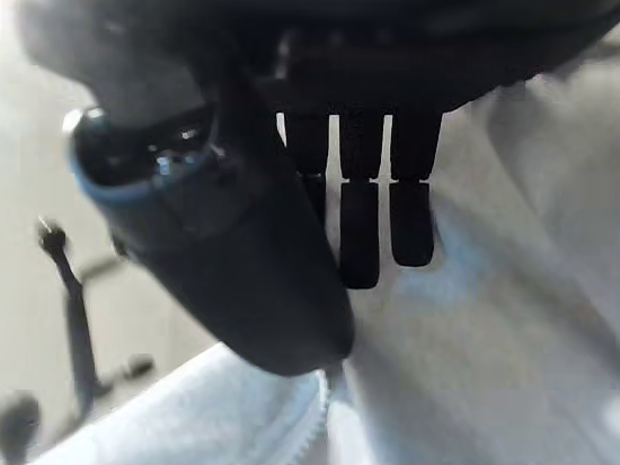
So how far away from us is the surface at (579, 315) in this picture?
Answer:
0.106 metres
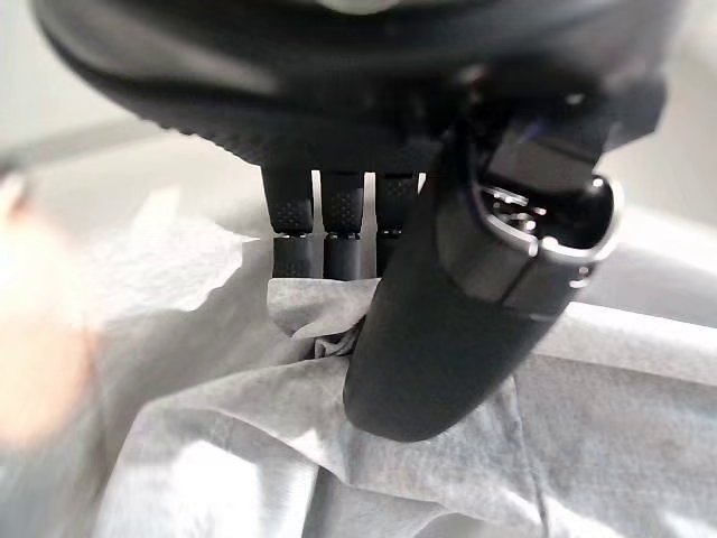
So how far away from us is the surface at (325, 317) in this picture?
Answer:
0.104 metres
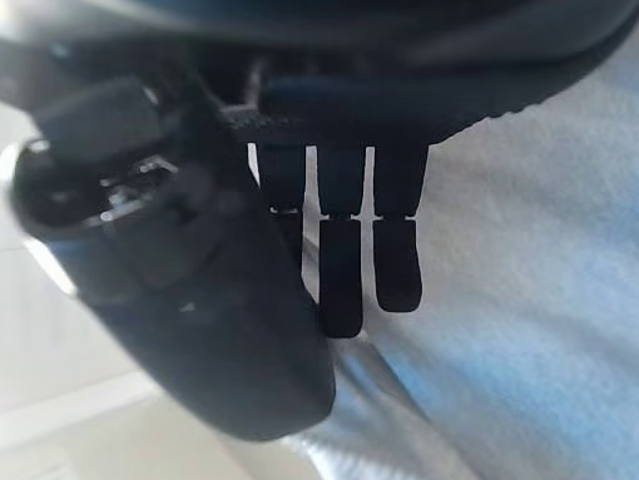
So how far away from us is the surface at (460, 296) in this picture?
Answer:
0.127 metres
